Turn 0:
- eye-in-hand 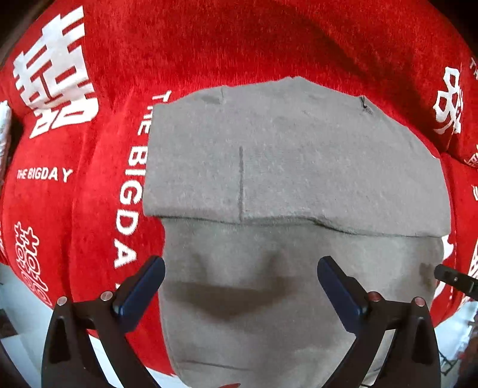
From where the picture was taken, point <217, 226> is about 176 millimeters away.
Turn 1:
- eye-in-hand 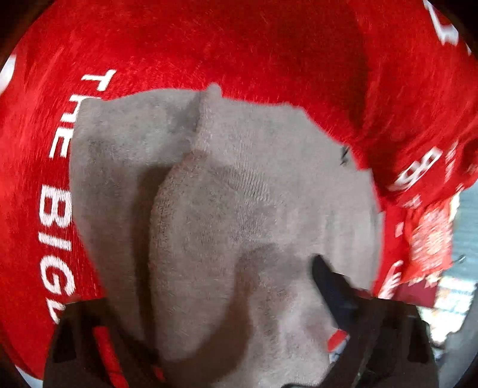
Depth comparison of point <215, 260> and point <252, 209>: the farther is point <252, 209>.
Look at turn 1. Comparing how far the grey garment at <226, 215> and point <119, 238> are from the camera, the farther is the grey garment at <226, 215>.
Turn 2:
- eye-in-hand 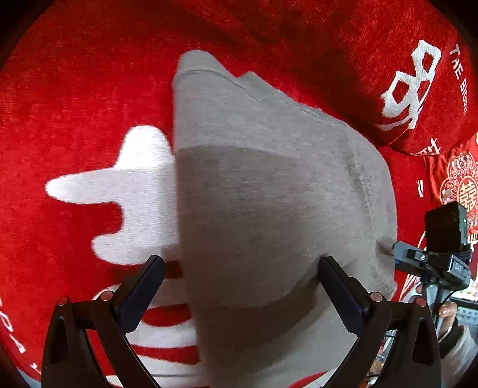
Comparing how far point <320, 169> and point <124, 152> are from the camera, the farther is point <320, 169>.
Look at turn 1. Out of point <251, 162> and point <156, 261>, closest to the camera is point <156, 261>.
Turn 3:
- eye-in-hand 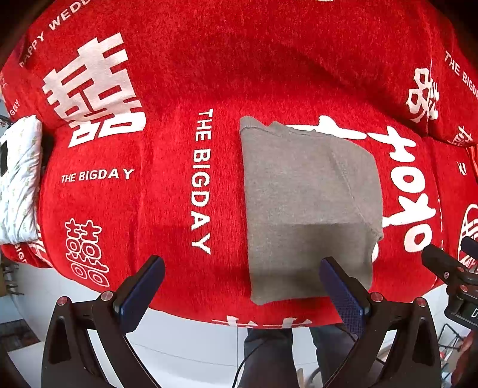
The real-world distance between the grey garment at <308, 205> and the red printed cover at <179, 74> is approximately 355 millimeters.
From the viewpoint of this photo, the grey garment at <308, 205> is 247 millimeters away.
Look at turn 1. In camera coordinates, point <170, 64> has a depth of 112 millimeters.
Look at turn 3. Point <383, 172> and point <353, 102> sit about 174 millimeters from each other.
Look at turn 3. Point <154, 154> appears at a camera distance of 357 millimeters.
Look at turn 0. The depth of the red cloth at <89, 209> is 193 millimeters.
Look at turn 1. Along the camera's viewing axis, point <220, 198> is 132 millimeters out.
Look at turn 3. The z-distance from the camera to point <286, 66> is 270 millimeters.
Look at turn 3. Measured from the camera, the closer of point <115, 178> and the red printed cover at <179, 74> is the red printed cover at <179, 74>.
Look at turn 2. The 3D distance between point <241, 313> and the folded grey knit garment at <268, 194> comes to 83 millimeters.
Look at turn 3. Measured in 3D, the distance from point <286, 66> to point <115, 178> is 429 millimeters.
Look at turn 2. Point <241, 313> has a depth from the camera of 108 millimeters.
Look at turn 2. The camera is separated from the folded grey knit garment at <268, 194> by 122 millimeters.
